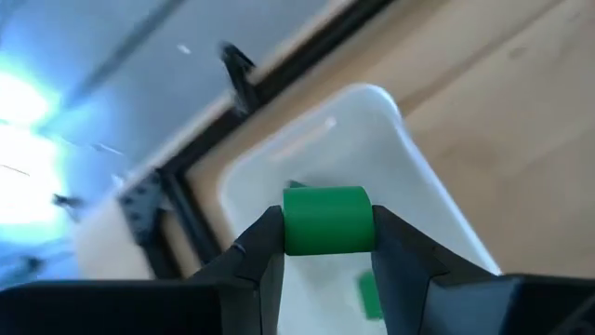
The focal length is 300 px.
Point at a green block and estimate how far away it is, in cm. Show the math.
Position in the image: (326, 221)
Edges: (327, 187), (330, 254)
Span in pixels = √((330 - 327)² + (254 - 187)²) = 67 px
Real span ≈ 2.3 cm
Depth = focal length · real span / span in pixels = 300 · 2.3 / 67 = 10.3 cm
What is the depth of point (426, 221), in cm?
24.7
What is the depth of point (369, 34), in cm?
28.6
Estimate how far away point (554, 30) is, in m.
0.237
